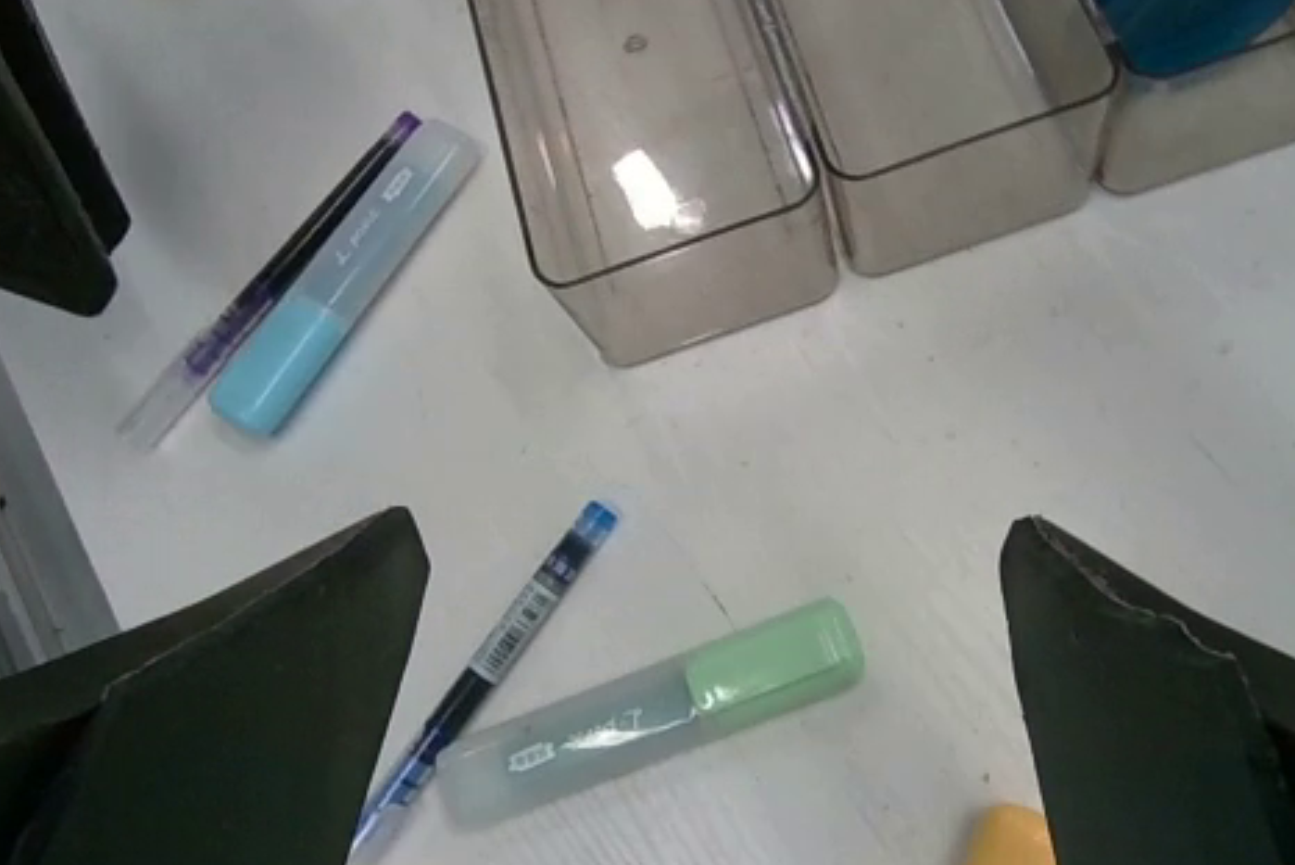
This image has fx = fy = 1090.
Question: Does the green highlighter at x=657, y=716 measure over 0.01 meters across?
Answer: yes

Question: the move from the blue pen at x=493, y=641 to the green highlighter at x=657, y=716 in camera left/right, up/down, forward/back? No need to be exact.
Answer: 0.05 meters right; 0.02 meters down; 0.02 meters back

